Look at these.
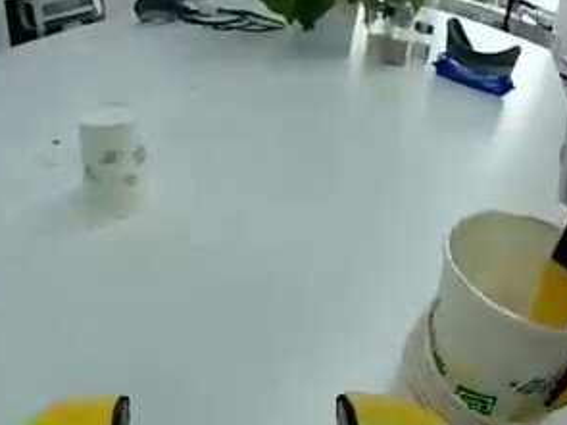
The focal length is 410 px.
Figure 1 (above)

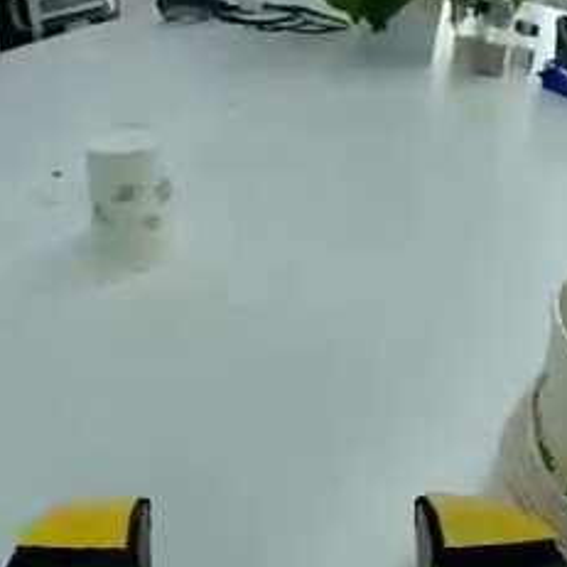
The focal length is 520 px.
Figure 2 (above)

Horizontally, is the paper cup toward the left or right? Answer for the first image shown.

left

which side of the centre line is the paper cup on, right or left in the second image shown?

left

